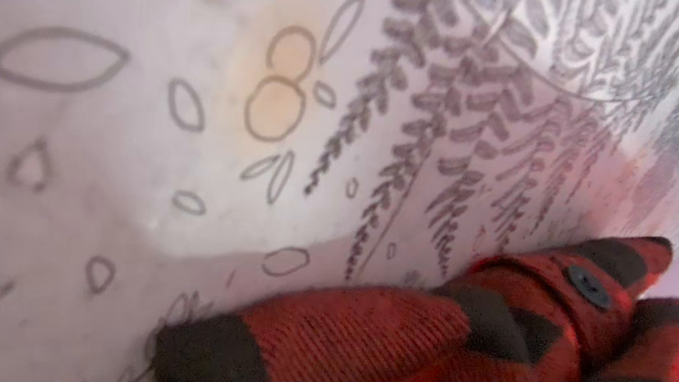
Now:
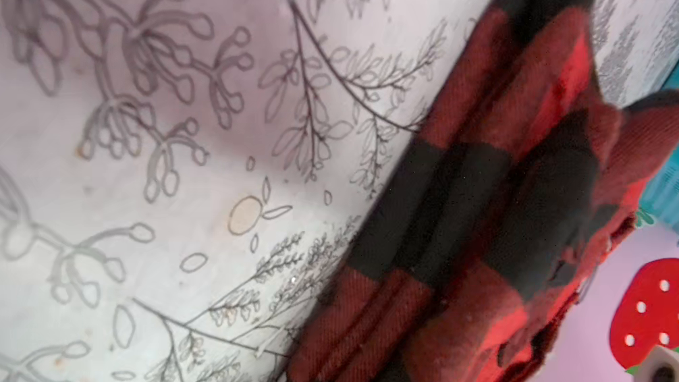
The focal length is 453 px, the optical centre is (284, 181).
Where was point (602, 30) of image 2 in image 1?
[666, 75]
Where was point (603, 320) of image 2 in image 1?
out of view
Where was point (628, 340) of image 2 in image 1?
out of view
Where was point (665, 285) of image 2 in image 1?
out of view
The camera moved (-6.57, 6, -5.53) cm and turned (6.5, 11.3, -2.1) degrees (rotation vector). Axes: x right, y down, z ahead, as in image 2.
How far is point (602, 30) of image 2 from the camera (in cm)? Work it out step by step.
In image 1: (666, 75)
Lens distortion: small, but non-square pixels can throw off triangulation
Estimated depth ≈ 21.6 cm
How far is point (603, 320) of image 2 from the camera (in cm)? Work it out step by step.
In image 1: out of view, so can't triangulate
Estimated depth ≈ 68.8 cm
